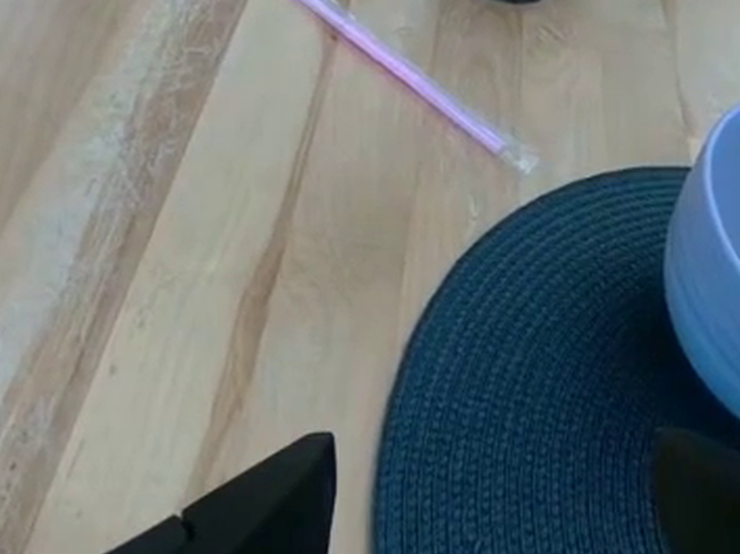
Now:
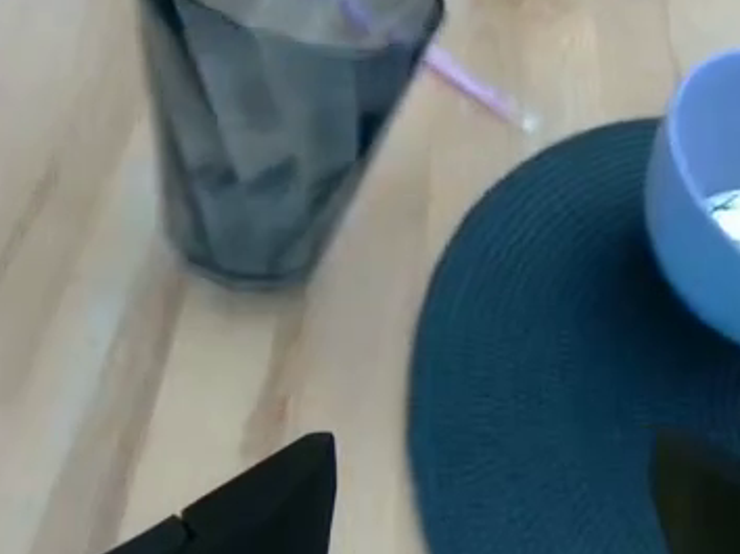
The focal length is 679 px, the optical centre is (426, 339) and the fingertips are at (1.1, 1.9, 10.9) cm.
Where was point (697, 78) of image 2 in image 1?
[732, 125]
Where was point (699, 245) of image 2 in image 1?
[729, 312]
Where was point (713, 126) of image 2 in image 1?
out of view
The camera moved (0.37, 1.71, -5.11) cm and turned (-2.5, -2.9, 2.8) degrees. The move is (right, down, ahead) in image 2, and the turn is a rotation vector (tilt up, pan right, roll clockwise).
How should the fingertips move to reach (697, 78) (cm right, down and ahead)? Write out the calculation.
Match in image 1: (732, 125)
Lens distortion: small
With the camera's turn undone = (732, 125) rotated by (2.5, 2.9, -2.8) degrees = (767, 70)
Parallax in x = 767 − 697 = 70 px
Pixels from centre = 767 − 426 = 341 px
Depth = (focal length × move right − pixels from centre × move ahead) ÷ parallax = (679 × 0.37 − 341 × (-5.11)) ÷ 70 = (251.23 − (-1742.51)) ÷ 70 = 1993.74 ÷ 70 = 28.5 cm
Right of the camera = (x − centre x) × depth ÷ focal length = (697 − 426) × 28.5 ÷ 679 = 11.4 cm
Down from the camera = (y − centre y) × depth ÷ focal length = (78 − 339) × 28.5 ÷ 679 = -11.0 cm
Offset = (right, down, depth) − fingertips = (11.4, -11.0, 28.5) − (1.1, 1.9, 10.9) = (10.3, -12.9, 17.6) cm
Is that point where the fingertips would close? no
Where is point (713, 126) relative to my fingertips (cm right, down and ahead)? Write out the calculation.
Match in image 1: out of view, so can't triangulate
Depth ≈ 31.0 cm
Right of the camera = (x − centre x) × depth ÷ focal length = (713 − 426) × 31.0 ÷ 679 = 13.1 cm
Down from the camera = (y − centre y) × depth ÷ focal length = (126 − 339) × 31.0 ÷ 679 = -9.7 cm
Offset = (right, down, depth) − fingertips = (13.1, -9.7, 31.0) − (1.1, 1.9, 10.9) = (12.0, -11.6, 20.1) cm
Is that point where the fingertips would close? no
